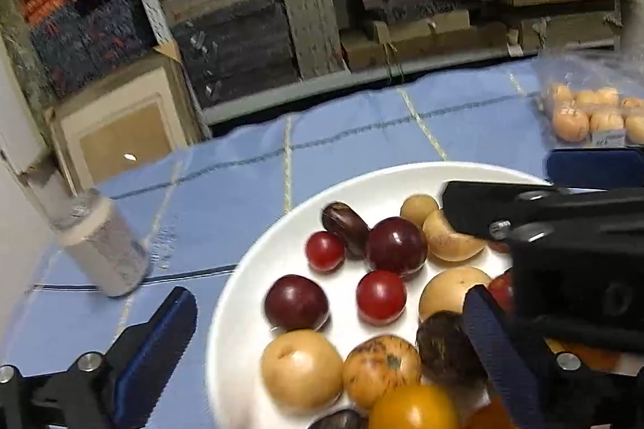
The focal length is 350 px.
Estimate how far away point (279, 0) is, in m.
1.049
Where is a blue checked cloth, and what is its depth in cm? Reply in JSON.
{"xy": [202, 204], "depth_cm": 36.4}
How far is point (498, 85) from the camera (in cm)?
41.7
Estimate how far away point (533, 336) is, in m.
0.075
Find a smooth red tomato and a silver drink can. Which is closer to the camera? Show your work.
Smooth red tomato: at (380, 291), depth ≈ 19.1 cm
Silver drink can: at (91, 227), depth ≈ 23.9 cm
Depths: 19.1 < 23.9
Closer to the camera: smooth red tomato
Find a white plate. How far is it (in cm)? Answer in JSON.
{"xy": [233, 360], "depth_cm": 17.7}
